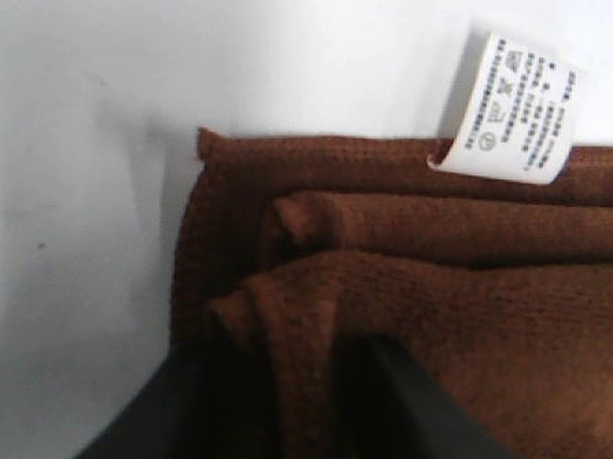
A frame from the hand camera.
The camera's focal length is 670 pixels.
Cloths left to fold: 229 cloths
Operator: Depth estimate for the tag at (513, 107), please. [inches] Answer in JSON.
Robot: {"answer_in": 5.4}
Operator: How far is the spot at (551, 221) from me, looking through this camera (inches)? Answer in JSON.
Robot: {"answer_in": 5.5}
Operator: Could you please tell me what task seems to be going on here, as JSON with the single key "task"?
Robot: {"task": "folding or handling a piece of cloth"}
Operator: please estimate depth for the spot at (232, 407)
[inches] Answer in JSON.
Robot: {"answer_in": 4.5}
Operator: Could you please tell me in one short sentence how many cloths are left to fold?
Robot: There are 229 cloths left to fold.
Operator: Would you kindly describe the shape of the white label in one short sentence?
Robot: The white label is roughly rectangular.
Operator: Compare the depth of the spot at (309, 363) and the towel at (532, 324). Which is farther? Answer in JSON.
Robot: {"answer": "towel at (532, 324)"}
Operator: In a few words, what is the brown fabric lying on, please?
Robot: A pale, whitish surface
